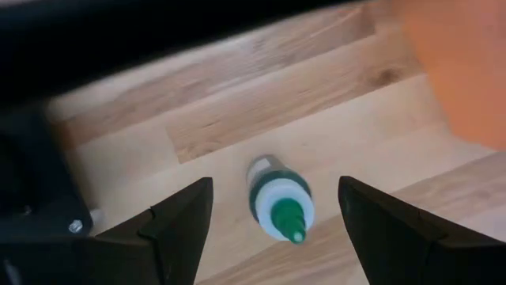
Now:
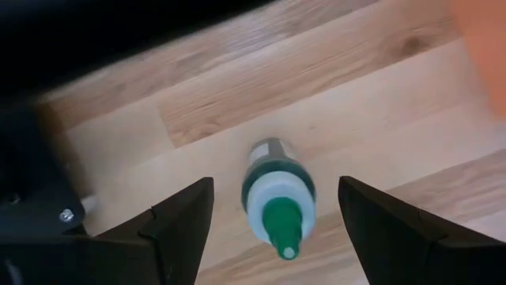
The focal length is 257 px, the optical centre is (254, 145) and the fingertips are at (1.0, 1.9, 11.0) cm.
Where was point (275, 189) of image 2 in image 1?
[280, 191]
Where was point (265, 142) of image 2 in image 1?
[263, 157]
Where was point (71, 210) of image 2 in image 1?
[81, 221]
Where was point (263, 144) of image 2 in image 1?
[262, 159]
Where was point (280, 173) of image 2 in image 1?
[282, 180]
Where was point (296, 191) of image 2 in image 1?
[299, 194]
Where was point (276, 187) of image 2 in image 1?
[280, 190]
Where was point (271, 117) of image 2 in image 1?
[268, 135]
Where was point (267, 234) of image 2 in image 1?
[278, 227]
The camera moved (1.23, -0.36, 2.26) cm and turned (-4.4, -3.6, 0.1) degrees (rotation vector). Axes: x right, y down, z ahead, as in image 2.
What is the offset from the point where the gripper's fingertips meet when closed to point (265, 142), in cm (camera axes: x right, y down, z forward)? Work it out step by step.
In image 1: (263, 157)
Lens distortion: small
Corrected for the turn = (263, 157) rotated by (4.4, 3.6, -0.1) degrees = (279, 137)
Disparity in x = 279 - 265 = 14 px
Pixels from centre = 279 - 254 = 25 px
Depth = (focal length * move right - pixels from centre * move ahead) / disparity = (257 * 1.23 - 25 * 2.26) / 14 = (316.11 - 56.5) / 14 = 259.61 / 14 = 18.5 cm
Right of the camera = (x - centre x) * depth / focal length = (265 - 254) * 18.5 / 257 = 0.8 cm
Down from the camera = (y - centre y) * depth / focal length = (142 - 145) * 18.5 / 257 = -0.2 cm
Offset = (right, down, depth) - fingertips = (0.8, -0.2, 18.5) - (1.0, 1.9, 11.0) = (-0.2, -2.1, 7.5) cm
Would the fingertips close on that exact spot? no
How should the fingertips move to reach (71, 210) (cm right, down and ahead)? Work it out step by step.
In image 1: (81, 221)
Lens distortion: small
Corrected for the turn = (81, 221) rotated by (4.4, 3.6, -0.1) degrees = (107, 198)
Disparity in x = 107 - 71 = 36 px
Pixels from centre = 107 - 254 = -147 px
Depth = (focal length * move right - pixels from centre * move ahead) / disparity = (257 * 1.23 - (-147) * 2.26) / 36 = (316.11 - (-332.22)) / 36 = 648.33 / 36 = 18.0 cm
Right of the camera: about -13.0 cm
Down from the camera: about 4.6 cm
Offset = (right, down, depth) - fingertips = (-13.0, 4.6, 18.0) - (1.0, 1.9, 11.0) = (-14.0, 2.7, 7.0) cm
Would the fingertips close on that exact spot? no
